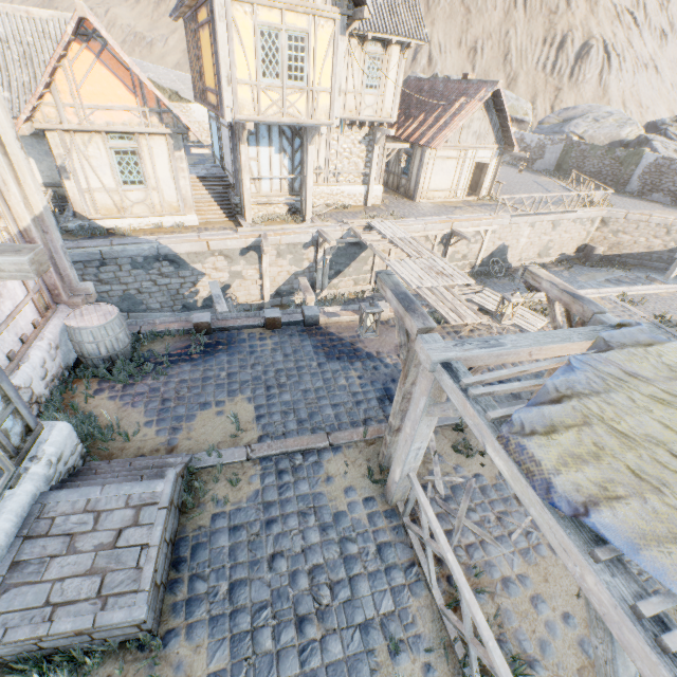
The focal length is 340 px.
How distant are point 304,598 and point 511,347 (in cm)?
398

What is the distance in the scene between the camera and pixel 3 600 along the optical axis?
3.43 metres

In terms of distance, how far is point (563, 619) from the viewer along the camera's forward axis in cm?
432

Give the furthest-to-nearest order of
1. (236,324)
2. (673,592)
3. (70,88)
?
1. (70,88)
2. (236,324)
3. (673,592)

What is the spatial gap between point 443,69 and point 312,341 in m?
62.8

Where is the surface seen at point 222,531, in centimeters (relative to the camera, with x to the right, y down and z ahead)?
(-164, 274, 480)

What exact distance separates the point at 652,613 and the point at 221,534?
15.2 feet

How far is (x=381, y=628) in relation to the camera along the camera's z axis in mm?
4086

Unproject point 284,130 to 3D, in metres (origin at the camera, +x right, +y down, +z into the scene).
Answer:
(-2.23, -8.52, 13.87)

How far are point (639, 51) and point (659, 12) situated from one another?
79.7ft

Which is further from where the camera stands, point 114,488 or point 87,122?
point 87,122

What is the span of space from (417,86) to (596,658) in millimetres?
26974

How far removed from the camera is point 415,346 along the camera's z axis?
400 centimetres

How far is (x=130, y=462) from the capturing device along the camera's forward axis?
5250 millimetres

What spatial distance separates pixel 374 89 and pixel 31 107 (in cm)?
1277

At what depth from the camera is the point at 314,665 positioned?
378 cm

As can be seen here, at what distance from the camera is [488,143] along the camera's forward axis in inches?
784

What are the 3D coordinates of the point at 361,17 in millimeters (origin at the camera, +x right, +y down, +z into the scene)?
(704, -9936, 10477)

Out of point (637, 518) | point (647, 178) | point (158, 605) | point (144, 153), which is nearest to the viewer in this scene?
point (637, 518)

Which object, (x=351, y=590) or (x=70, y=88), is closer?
(x=351, y=590)

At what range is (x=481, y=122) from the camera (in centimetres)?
1895

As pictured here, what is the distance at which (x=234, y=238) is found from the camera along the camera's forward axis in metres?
13.4

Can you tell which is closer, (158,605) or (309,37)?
(158,605)
